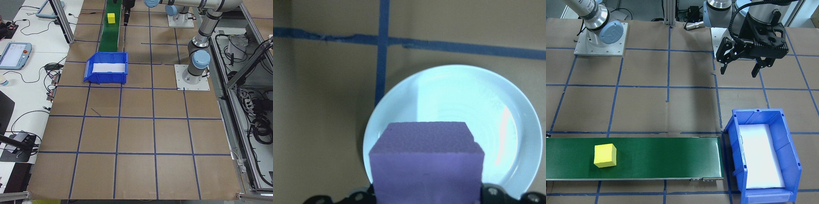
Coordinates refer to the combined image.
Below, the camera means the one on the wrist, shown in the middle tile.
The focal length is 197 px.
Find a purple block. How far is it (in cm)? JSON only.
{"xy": [427, 164], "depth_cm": 11.3}
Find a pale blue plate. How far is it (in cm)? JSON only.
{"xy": [494, 115], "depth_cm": 21.6}
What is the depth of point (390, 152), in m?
0.114
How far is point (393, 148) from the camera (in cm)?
11.8
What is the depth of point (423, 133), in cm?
13.4
